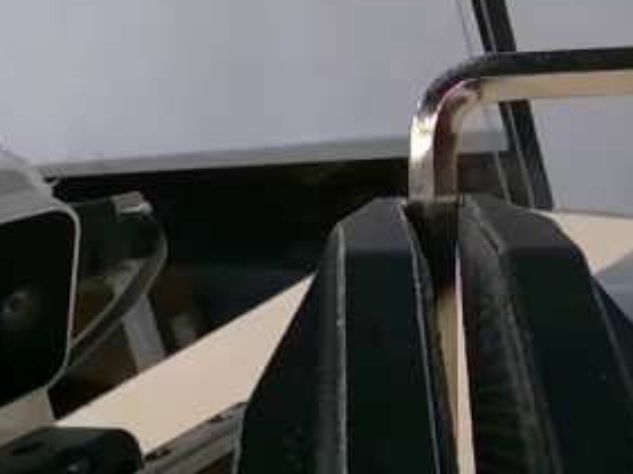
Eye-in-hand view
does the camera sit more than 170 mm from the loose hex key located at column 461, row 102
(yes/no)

No.

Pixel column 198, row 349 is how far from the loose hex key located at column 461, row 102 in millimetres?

658

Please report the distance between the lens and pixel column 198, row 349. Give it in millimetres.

741

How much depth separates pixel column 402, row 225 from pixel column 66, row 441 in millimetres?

83

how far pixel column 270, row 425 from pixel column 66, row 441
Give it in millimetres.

117

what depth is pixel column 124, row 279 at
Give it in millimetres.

202

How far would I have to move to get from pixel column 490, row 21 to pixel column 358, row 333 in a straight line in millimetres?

864

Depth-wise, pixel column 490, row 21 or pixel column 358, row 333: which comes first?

pixel column 358, row 333

